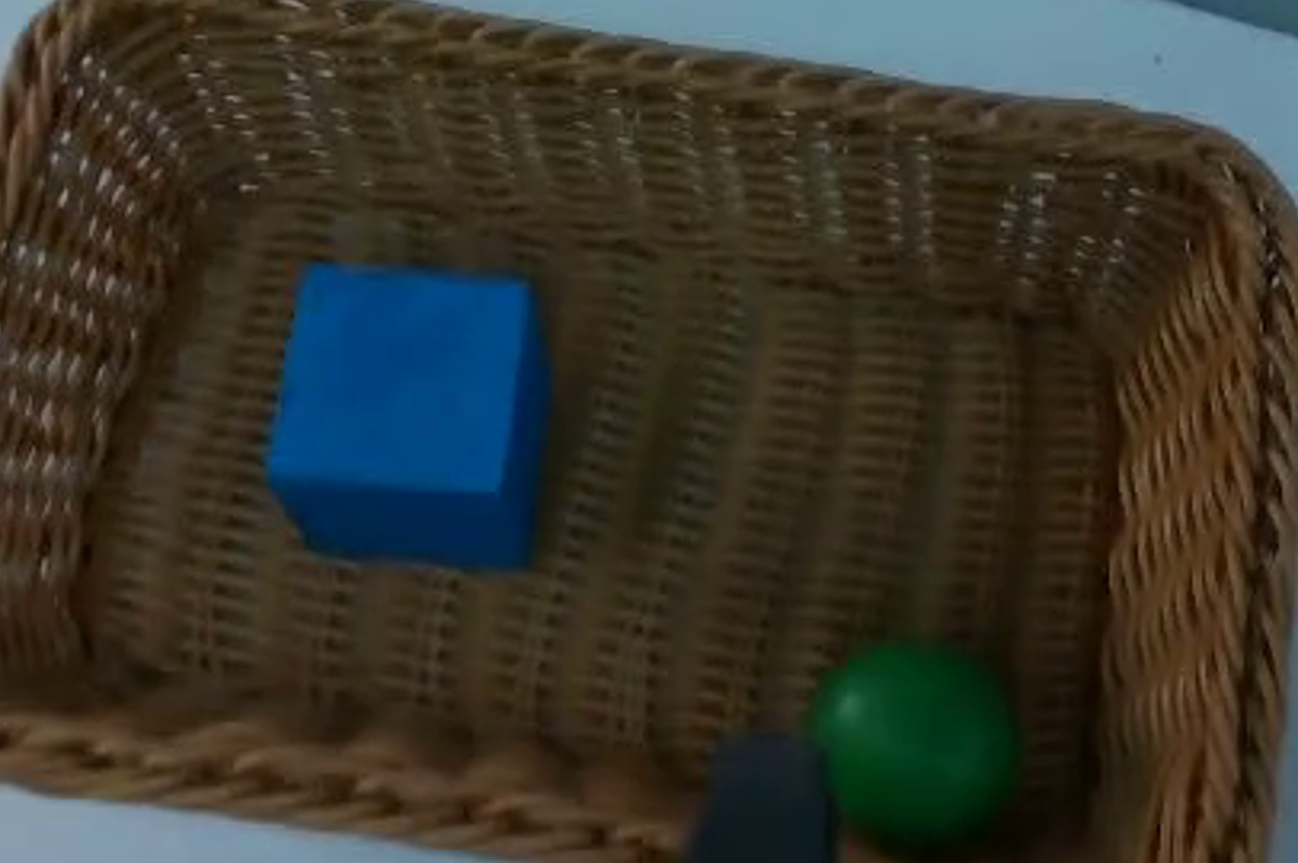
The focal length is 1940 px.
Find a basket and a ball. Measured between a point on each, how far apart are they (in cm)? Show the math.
Basket: pixel (11, 209), depth ≈ 43.4 cm
Ball: pixel (915, 743), depth ≈ 39.3 cm
Gap across the image ≈ 22.6 cm
Depth gap = 43.4 − 39.3 = 4.1 cm
Distance = √(gap across the image² + depth gap²) = √(22.6² + 4.1²) = 23.0 cm
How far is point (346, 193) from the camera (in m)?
0.489
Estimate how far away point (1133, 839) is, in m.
0.394
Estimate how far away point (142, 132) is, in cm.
47.4
